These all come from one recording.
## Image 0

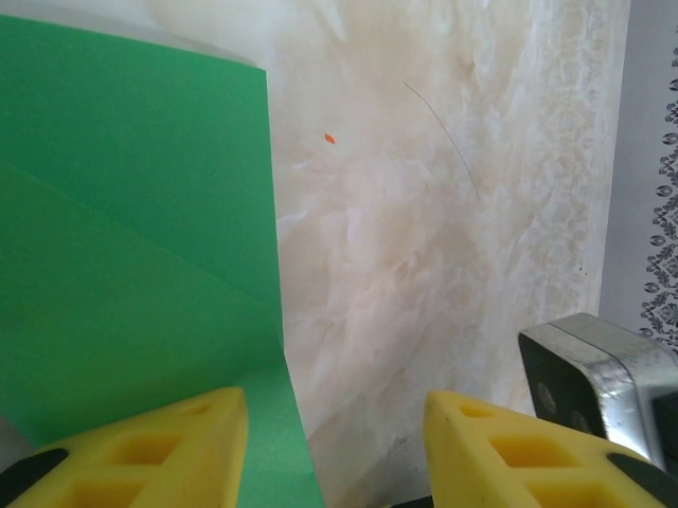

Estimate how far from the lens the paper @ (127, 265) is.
approx. 73 mm
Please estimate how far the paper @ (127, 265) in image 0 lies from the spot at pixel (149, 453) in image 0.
approx. 34 mm
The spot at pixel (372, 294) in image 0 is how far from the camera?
approx. 138 mm
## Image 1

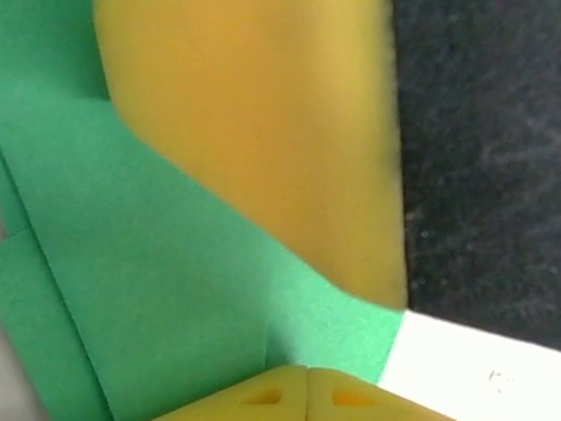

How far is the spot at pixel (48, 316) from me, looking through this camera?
approx. 71 mm
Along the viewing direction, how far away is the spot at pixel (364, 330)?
approx. 105 mm
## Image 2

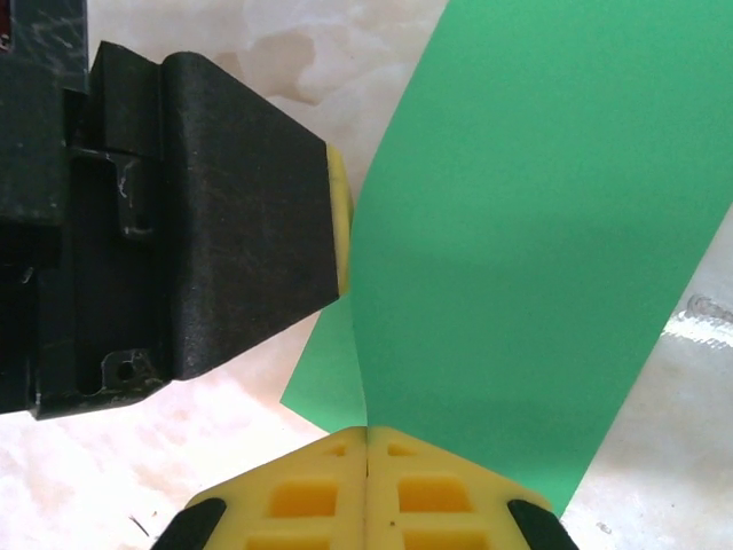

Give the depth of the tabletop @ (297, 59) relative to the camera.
approx. 162 mm
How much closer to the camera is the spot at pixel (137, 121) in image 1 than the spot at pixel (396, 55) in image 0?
71 mm
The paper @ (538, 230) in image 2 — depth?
approx. 140 mm
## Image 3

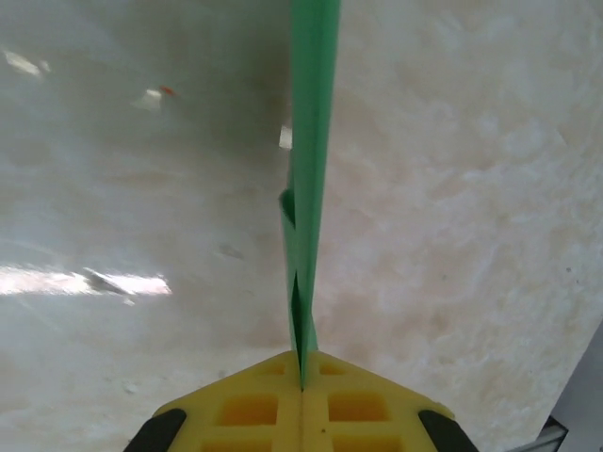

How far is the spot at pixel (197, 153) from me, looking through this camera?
approx. 147 mm
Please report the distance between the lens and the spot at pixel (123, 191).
approx. 140 mm
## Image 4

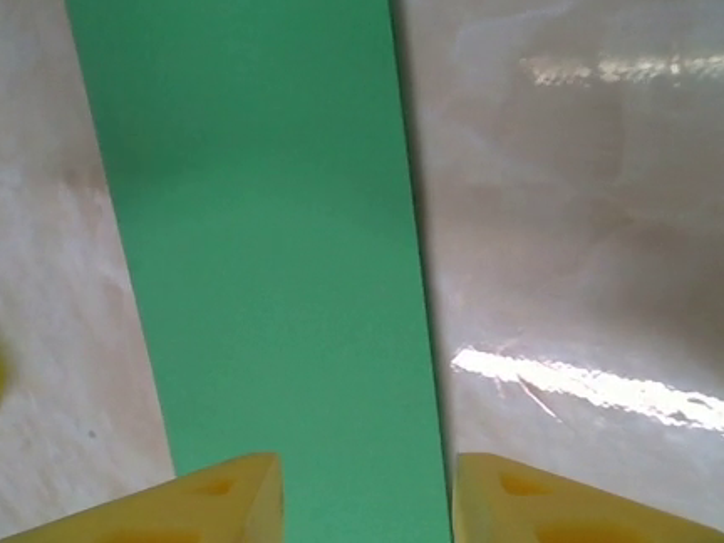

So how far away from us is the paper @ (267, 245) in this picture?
approx. 159 mm
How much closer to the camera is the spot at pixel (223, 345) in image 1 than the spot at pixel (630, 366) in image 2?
46 mm
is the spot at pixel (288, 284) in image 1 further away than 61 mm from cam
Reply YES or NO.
YES
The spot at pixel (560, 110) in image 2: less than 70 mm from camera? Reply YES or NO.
NO
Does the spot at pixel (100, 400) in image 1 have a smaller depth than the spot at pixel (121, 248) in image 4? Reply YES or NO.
YES
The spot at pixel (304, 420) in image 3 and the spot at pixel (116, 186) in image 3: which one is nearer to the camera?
the spot at pixel (304, 420) in image 3
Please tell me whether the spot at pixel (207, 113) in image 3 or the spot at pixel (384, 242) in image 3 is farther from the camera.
the spot at pixel (384, 242) in image 3
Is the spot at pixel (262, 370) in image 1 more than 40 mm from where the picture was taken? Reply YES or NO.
YES
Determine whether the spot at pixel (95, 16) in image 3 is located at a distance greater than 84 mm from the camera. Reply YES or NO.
YES
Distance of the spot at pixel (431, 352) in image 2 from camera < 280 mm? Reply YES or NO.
YES
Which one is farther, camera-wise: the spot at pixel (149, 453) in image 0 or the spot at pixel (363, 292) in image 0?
the spot at pixel (363, 292) in image 0
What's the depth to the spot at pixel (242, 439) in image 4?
approx. 190 mm
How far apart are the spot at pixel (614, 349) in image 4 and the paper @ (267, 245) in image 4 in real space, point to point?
approx. 83 mm
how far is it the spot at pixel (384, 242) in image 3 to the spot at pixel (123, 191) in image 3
approx. 139 mm
